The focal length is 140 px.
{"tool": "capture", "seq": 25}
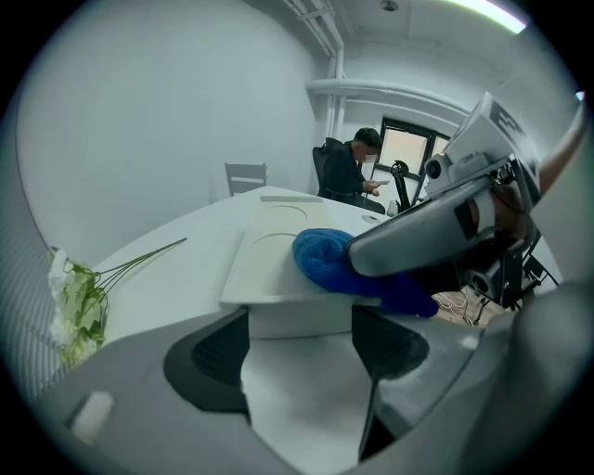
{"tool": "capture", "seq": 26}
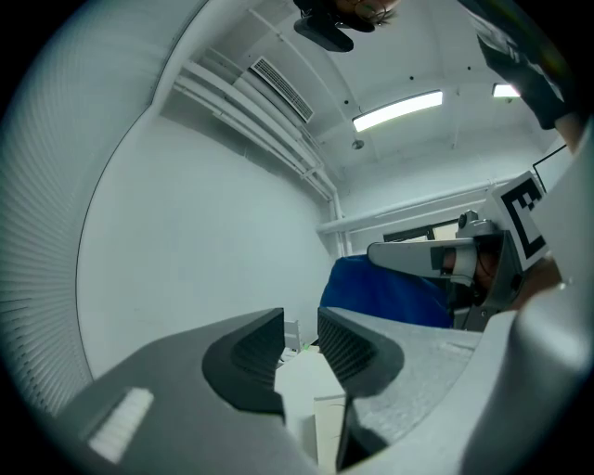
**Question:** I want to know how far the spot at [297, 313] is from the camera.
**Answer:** 67.0 inches.

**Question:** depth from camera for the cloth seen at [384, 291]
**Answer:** 5.0 inches.

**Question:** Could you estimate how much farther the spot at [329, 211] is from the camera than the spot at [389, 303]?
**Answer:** 113.0 inches.

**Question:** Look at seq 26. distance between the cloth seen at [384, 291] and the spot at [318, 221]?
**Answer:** 105.4 inches.

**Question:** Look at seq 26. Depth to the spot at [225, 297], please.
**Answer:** 41.4 inches.

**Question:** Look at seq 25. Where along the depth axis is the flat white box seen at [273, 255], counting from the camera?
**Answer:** 5.7 inches.

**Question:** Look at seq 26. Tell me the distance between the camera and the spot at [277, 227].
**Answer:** 70.9 inches.

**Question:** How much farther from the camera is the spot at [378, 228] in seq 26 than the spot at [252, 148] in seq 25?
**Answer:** 49.9 inches.

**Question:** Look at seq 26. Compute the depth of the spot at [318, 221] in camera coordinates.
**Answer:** 108.5 inches.

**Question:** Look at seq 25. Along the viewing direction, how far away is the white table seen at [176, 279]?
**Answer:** 7.4 inches.

